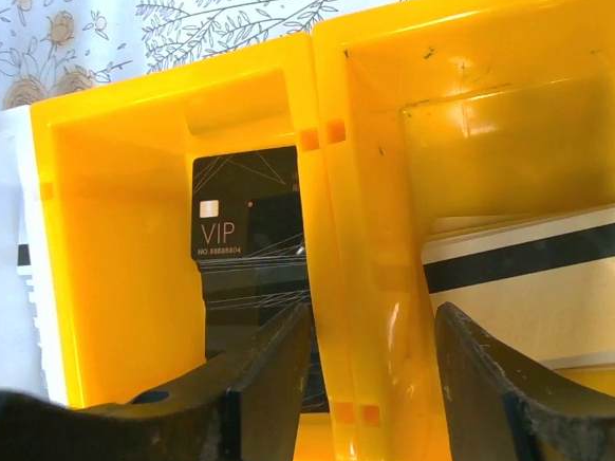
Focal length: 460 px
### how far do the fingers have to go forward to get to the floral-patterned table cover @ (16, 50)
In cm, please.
19.6 centimetres from the fingertips.

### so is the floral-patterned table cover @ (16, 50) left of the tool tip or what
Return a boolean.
true

